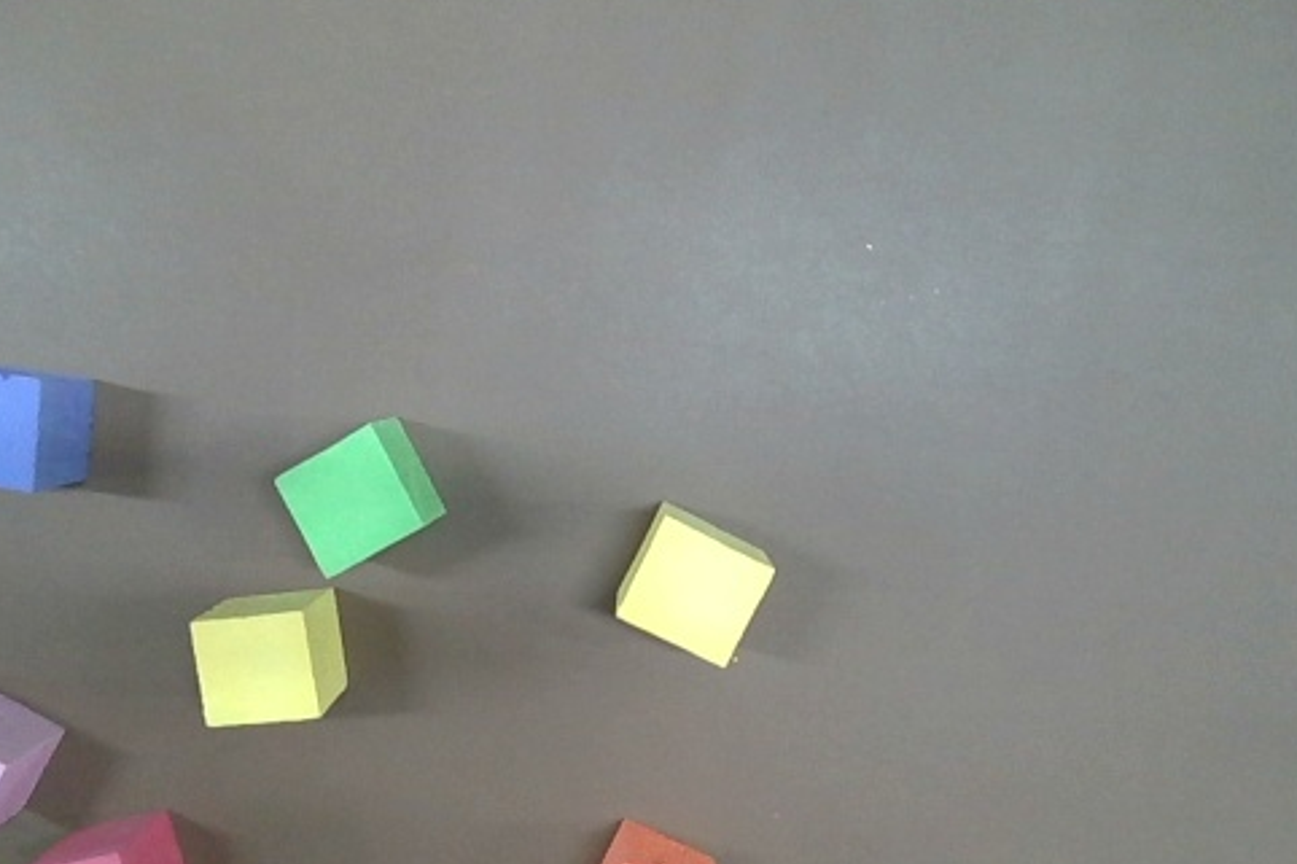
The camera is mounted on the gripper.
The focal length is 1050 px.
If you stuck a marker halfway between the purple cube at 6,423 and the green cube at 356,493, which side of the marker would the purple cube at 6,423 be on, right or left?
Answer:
left
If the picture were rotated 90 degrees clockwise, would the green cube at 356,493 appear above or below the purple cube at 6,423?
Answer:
below
